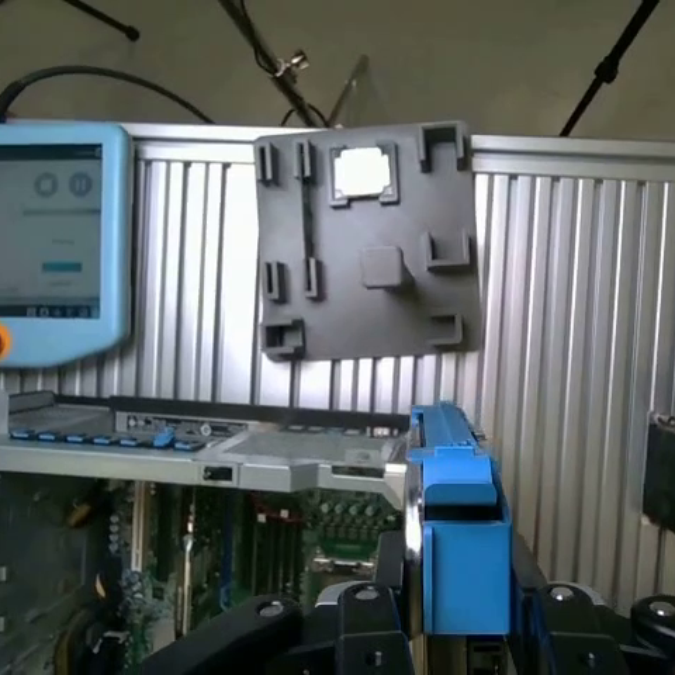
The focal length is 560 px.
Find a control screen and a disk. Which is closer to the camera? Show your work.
Control screen: pixel (38, 238), depth ≈ 51.8 cm
Disk: pixel (453, 528), depth ≈ 11.6 cm
Comparison: 11.6 < 51.8
Closer: disk
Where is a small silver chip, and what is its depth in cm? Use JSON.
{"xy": [362, 173], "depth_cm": 51.3}
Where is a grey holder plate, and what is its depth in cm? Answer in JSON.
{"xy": [370, 253], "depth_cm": 39.1}
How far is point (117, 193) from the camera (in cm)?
50.6
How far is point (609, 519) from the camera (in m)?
0.526
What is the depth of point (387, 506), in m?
0.517
